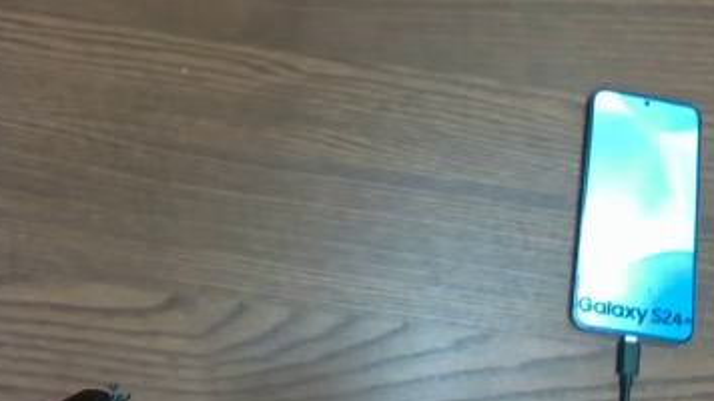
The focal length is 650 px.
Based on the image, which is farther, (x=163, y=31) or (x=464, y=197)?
(x=163, y=31)

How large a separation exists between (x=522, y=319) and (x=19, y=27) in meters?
0.362

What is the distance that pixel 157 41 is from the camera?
43.2cm

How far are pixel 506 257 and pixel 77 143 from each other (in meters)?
0.268

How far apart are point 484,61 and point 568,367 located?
204mm

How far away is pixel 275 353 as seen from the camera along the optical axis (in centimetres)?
37.8

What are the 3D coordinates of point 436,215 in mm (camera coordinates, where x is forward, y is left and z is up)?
(400, -50, -9)

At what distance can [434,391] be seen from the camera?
0.371 meters

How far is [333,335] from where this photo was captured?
1.248 feet

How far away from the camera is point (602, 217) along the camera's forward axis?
39.3 cm

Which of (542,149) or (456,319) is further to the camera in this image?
(542,149)

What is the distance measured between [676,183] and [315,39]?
25.3 cm

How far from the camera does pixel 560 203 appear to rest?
15.81 inches

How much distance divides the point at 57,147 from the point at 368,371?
229 millimetres

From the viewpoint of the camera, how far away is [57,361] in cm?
37.8

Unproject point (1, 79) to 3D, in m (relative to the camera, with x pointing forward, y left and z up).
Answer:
(0.425, 0.215, 0.074)

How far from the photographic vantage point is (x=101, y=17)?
17.20 inches

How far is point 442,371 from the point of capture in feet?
1.228

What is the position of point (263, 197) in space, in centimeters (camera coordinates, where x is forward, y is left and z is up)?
(40.3, 5.5, 0.2)

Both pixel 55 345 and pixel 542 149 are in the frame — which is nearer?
pixel 55 345

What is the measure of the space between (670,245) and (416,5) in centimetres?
23.0
